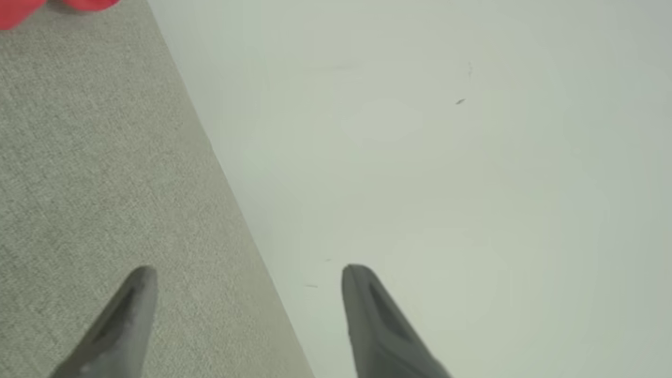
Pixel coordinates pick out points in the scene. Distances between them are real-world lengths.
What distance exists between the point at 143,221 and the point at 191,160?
0.124m

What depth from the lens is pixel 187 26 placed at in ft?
1.764

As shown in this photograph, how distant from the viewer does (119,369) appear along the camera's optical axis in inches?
2.87

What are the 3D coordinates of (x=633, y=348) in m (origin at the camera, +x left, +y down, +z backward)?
(-0.428, 0.233, -0.704)

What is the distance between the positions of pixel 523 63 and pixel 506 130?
75 mm

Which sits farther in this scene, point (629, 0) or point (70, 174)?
point (629, 0)

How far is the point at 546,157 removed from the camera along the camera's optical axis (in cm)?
61.8

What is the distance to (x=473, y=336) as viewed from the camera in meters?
0.691

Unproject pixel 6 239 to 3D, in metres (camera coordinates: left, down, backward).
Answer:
(0.119, 0.016, -0.144)

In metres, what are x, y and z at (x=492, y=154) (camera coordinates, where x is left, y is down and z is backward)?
(-0.187, -0.039, -0.613)

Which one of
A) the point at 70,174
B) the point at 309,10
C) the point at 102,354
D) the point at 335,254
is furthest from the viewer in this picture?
the point at 335,254

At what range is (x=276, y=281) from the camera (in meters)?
0.646

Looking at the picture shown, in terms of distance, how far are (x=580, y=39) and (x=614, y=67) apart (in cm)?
5.1

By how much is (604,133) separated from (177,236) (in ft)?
1.771

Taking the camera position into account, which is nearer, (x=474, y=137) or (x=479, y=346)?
(x=474, y=137)

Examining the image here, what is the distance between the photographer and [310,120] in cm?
58.3

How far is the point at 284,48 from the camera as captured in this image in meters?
0.557

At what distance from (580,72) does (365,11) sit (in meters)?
0.253

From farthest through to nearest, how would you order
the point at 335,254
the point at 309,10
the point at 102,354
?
the point at 335,254
the point at 309,10
the point at 102,354

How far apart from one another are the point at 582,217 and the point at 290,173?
1.240 feet

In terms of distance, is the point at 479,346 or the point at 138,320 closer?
the point at 138,320

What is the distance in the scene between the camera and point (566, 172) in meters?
0.626

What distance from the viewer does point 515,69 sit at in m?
0.586
